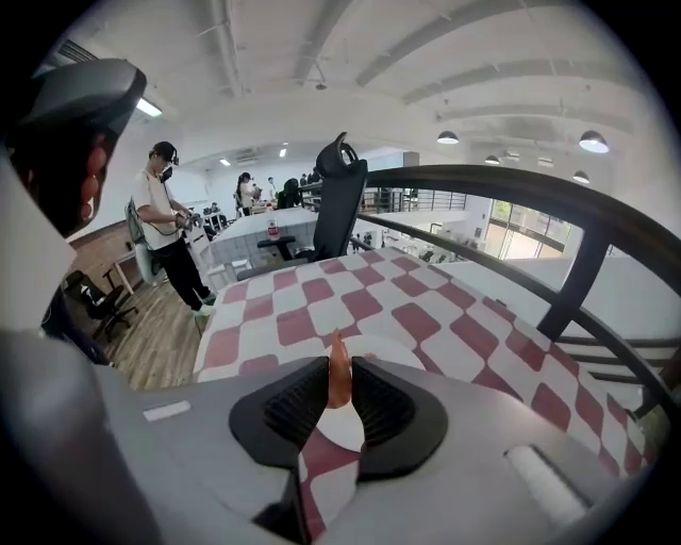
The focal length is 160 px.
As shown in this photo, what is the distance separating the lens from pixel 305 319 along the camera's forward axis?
0.293 metres

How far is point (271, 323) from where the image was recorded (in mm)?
288

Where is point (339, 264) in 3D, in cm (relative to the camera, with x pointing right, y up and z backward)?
(-0.2, 3.4, -47.7)

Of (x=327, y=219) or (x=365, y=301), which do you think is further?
(x=327, y=219)

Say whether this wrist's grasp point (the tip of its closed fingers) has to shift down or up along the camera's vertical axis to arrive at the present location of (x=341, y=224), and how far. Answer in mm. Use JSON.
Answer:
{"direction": "up", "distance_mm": 263}

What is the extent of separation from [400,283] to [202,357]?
437 millimetres

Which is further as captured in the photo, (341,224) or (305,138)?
(305,138)

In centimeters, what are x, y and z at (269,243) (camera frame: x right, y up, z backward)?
(-44.4, 20.5, -94.6)

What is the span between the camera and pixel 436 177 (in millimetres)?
390

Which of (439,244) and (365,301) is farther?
(439,244)

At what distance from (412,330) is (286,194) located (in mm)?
2421

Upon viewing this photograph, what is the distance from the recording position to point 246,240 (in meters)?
0.947

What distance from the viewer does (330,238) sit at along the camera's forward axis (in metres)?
0.724

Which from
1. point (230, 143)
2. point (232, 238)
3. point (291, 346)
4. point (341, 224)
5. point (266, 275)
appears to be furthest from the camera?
point (230, 143)

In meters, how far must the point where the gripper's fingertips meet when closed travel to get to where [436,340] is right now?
0.209

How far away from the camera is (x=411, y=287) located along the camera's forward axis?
35.5cm

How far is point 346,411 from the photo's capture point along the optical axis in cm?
15.1

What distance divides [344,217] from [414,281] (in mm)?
375

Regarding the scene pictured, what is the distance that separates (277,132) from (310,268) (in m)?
4.125

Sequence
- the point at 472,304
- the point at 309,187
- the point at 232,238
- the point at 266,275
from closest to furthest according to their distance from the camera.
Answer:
1. the point at 472,304
2. the point at 266,275
3. the point at 232,238
4. the point at 309,187

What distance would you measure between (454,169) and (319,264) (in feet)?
1.564

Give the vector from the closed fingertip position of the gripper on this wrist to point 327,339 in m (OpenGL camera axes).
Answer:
(-0.015, -0.051, -0.146)

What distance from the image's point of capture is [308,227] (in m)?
1.069

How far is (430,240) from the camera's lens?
516mm

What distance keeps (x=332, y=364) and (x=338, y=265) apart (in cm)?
38.3

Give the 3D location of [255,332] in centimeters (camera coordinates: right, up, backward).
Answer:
(-15.6, -10.5, -26.7)

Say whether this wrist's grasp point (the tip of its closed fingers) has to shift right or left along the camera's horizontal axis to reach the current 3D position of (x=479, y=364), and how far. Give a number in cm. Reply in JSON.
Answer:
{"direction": "right", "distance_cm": 21.2}
